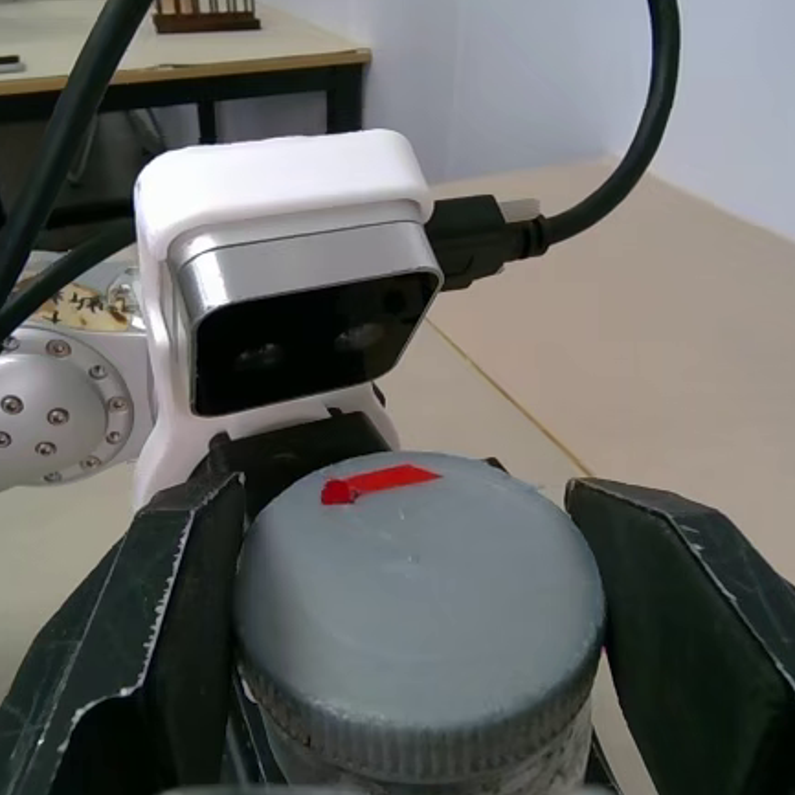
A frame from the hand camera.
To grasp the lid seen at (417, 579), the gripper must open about 4.4 centimetres.
